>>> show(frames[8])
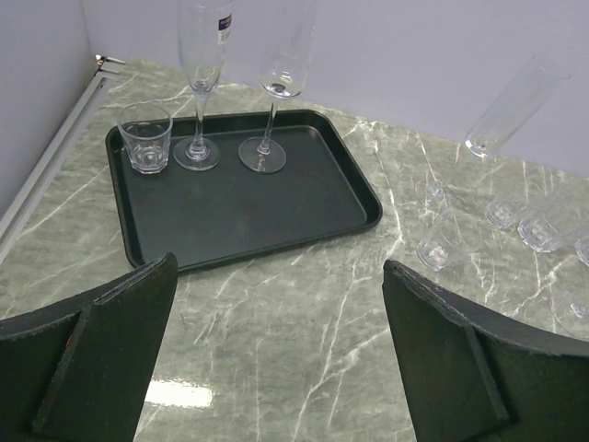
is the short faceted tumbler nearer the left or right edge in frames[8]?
left
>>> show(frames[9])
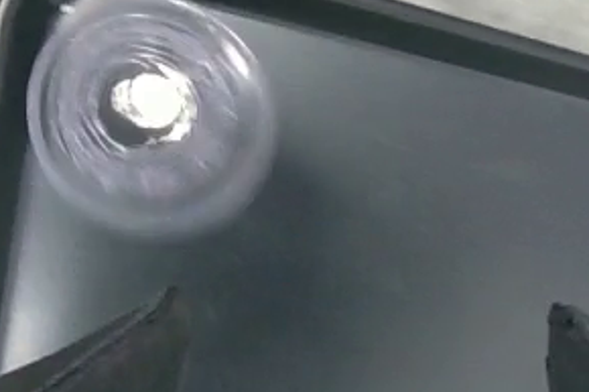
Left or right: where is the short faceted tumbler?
left
